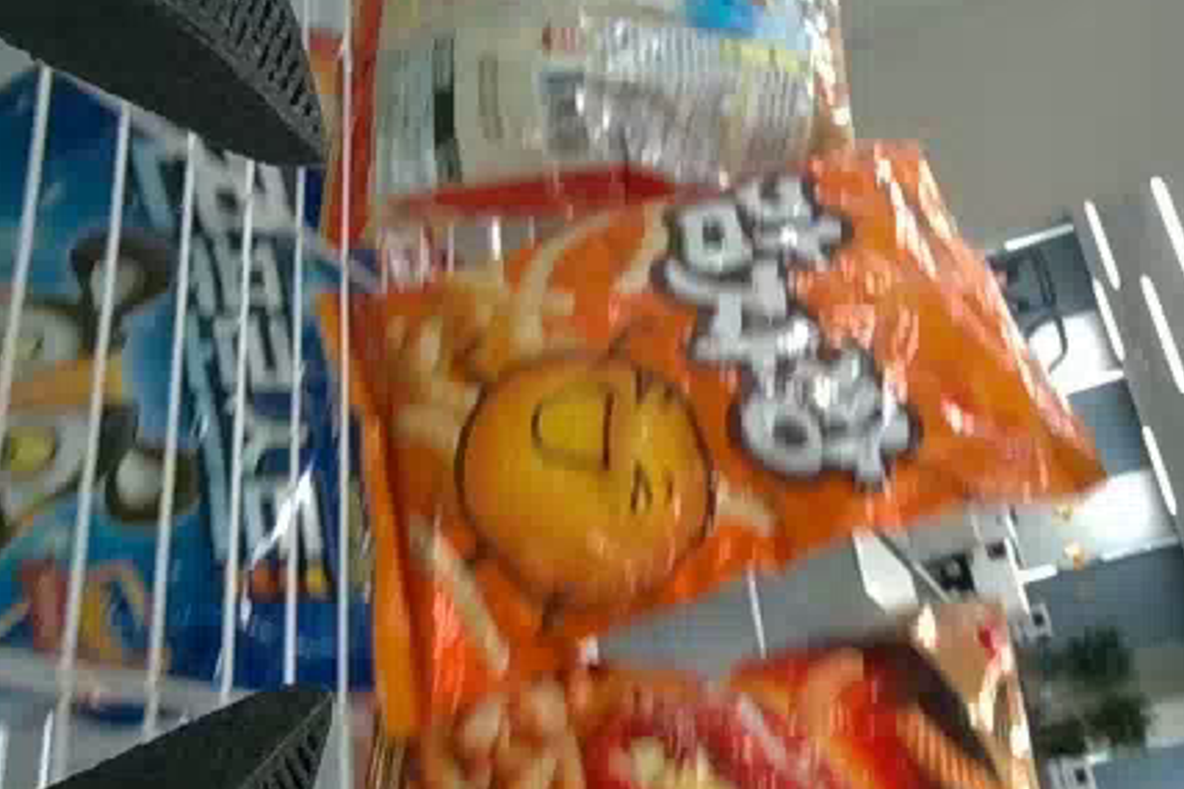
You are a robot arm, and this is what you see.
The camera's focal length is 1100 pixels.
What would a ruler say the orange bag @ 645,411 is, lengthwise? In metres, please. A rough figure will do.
~0.21 m
